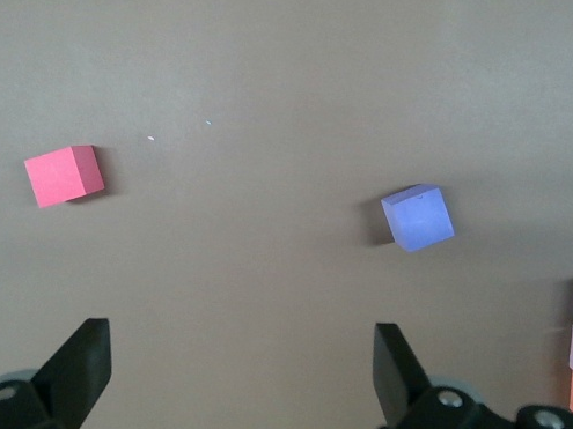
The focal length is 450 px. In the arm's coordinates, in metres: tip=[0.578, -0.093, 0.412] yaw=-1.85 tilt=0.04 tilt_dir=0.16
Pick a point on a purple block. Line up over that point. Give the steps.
Purple block: pixel (414, 211)
Spot straight below the gripper: (269, 207)
Error right in the picture ≈ 0.171 m
Error up in the picture ≈ -0.001 m
Picture right, in the arm's axes = (cos(yaw), sin(yaw)) = (cos(-1.85), sin(-1.85)) = (-0.276, -0.961)
Picture up, in the arm's axes = (-sin(yaw), cos(yaw)) = (0.961, -0.276)
Move = error right · picture right + error up · picture up = 0.171 · (-0.276, -0.961) + (-0.001) · (0.961, -0.276) = (-0.048, -0.164) m
Goal = tip + move = (0.578, -0.093) + (-0.048, -0.164) = (0.530, -0.257) m
Length of the move = √((-0.048)² + (-0.164)²) = 0.171 m
Already lined up (within 0.02 m)? 0.171 ≥ 0.02, so no
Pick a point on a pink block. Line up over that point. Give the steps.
Pink block: pixel (63, 176)
Spot straight below the gripper: (269, 207)
Error right in the picture ≈ -0.238 m
Error up in the picture ≈ 0.048 m
Picture right, in the arm's axes = (cos(yaw), sin(yaw)) = (cos(-1.85), sin(-1.85)) = (-0.276, -0.961)
Picture up, in the arm's axes = (-sin(yaw), cos(yaw)) = (0.961, -0.276)
Move = error right · picture right + error up · picture up = -0.238 · (-0.276, -0.961) + 0.048 · (0.961, -0.276) = (0.112, 0.215) m
Goal = tip + move = (0.578, -0.093) + (0.112, 0.215) = (0.690, 0.122) m
Length of the move = √(0.112² + 0.215²) = 0.242 m
Already lined up (within 0.02 m)? 0.242 ≥ 0.02, so no
